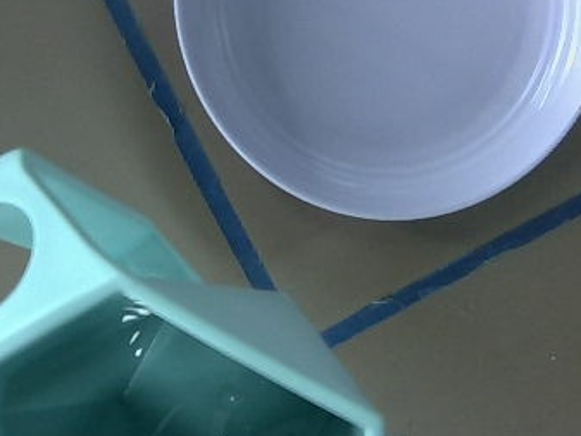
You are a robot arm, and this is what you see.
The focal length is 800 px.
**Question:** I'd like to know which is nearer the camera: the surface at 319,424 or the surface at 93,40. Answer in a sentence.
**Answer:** The surface at 319,424 is in front.

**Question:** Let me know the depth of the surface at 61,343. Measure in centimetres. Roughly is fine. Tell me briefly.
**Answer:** Estimated at 17 cm.

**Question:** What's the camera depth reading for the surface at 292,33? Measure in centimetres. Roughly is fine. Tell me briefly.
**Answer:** Around 37 cm.

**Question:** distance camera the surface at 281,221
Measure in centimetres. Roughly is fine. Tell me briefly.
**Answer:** 39 cm.

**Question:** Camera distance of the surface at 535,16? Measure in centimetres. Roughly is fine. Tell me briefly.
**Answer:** About 38 cm from the camera.

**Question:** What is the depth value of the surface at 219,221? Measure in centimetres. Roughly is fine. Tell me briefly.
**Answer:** Approximately 39 cm.

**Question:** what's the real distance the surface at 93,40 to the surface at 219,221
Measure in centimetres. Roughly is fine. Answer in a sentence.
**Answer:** It's about 10 cm.

